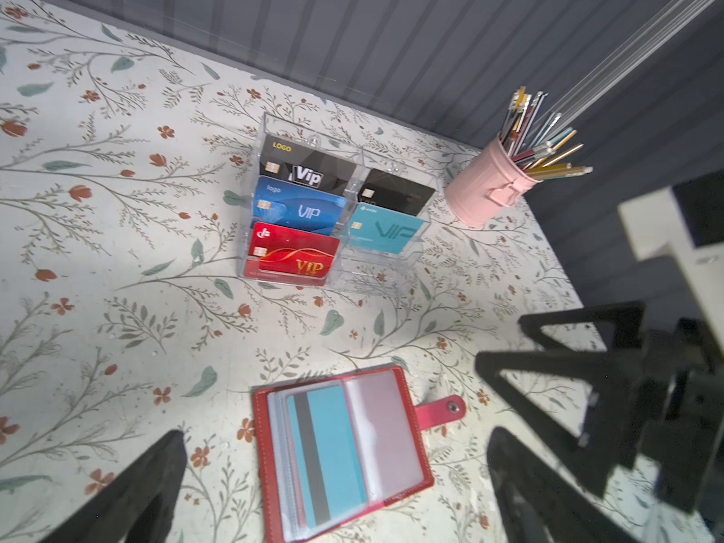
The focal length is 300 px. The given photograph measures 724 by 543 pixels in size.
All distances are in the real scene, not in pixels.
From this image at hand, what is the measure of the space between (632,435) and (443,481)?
0.206 m

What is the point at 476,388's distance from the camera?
0.384 meters

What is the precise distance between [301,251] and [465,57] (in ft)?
1.610

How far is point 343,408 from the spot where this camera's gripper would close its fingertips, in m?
0.186

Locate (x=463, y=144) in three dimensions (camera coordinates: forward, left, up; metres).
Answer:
(0.699, -0.221, 0.263)

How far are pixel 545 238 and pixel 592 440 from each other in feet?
2.031

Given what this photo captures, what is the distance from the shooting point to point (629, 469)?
14.8 centimetres

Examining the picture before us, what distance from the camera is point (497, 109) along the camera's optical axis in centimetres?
68.6

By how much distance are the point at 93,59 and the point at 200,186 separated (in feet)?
0.573

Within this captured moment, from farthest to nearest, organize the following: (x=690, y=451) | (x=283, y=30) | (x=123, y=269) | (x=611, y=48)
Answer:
1. (x=611, y=48)
2. (x=283, y=30)
3. (x=123, y=269)
4. (x=690, y=451)

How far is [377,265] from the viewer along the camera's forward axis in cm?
38.7

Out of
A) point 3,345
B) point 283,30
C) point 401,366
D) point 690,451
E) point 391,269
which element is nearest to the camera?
point 690,451

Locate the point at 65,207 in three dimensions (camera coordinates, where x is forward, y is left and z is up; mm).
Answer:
(228, 243, 48)

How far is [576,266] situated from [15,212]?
2.858 feet

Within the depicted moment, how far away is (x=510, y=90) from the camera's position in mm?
650

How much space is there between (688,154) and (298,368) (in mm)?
731

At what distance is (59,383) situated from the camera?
18.3 centimetres

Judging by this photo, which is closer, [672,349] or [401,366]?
[672,349]

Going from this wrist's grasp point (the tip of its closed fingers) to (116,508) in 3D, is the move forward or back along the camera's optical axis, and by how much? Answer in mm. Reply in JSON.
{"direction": "back", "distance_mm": 32}

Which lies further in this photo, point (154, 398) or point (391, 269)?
point (391, 269)

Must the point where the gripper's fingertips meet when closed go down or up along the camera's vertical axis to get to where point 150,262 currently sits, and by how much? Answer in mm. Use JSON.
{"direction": "up", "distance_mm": 58}

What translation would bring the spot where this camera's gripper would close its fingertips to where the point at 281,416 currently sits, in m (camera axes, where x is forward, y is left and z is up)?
(0.145, 0.056, -0.058)

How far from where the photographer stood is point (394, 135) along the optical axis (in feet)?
1.831

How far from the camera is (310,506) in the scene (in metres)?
0.221

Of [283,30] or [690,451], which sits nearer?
[690,451]

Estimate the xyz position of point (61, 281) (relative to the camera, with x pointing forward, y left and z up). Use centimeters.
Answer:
(20.6, 22.3, -0.7)

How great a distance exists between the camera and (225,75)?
1.298 ft
